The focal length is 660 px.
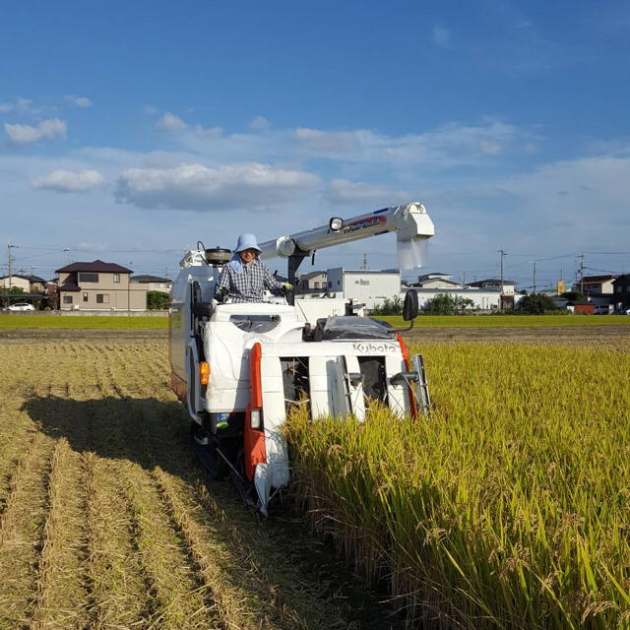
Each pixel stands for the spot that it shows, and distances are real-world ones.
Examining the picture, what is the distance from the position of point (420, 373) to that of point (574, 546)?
339 centimetres

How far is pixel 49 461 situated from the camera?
7594mm

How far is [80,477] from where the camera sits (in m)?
6.85

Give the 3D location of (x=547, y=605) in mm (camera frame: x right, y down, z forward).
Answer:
(979, 1223, 2756)

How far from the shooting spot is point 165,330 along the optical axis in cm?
3628

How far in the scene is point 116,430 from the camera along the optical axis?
9.45 m

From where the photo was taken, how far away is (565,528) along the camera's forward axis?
2.89m

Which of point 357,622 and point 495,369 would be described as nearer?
point 357,622

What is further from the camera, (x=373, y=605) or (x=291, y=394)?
(x=291, y=394)

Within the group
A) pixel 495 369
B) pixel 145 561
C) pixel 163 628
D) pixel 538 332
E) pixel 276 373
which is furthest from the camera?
pixel 538 332

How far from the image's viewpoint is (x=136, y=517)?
5.56 metres

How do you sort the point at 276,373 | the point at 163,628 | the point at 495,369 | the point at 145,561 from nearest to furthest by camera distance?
the point at 163,628
the point at 145,561
the point at 276,373
the point at 495,369

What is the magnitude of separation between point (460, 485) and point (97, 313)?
67114 mm

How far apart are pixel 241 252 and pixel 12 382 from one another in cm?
983

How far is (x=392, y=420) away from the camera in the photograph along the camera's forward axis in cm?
541

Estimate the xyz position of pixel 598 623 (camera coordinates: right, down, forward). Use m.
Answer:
(1.08, 1.18, 2.51)

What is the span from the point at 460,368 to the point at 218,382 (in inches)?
267

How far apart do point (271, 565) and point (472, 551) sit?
1.93 m

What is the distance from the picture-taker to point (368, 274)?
2864 inches

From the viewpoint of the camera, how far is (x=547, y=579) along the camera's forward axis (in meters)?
2.66

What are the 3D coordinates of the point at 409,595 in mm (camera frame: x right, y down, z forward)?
(544, 1604, 3754)

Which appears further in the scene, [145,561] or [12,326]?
[12,326]

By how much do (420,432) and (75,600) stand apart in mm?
2703
